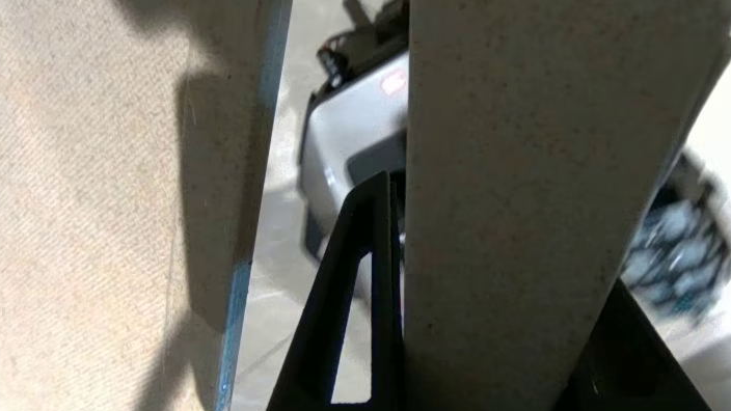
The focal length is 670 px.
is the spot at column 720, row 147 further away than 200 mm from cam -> Yes.
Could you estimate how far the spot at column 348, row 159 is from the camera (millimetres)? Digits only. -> 844
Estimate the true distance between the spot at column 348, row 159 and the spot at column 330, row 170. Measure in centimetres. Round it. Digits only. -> 3
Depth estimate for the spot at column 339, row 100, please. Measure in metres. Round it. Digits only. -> 0.82
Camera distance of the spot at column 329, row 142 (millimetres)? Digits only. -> 855
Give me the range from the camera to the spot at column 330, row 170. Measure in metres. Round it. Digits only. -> 0.86
